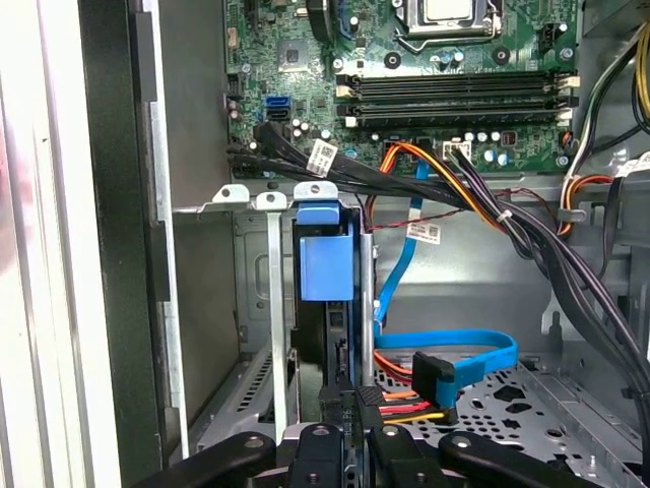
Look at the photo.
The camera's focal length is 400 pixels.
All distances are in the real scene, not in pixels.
distance the point at (226, 324) to the point at (131, 273): 145 millimeters
3D distance between the point at (516, 214) and the point at (374, 155): 105 millimeters
the point at (374, 155) depth estimate: 292 millimeters
sensor-to-point at (583, 356) distance: 281 millimeters
the point at (196, 229) z-depth: 238 millimeters
measured distance the point at (439, 343) to the point at (583, 356): 146 millimeters
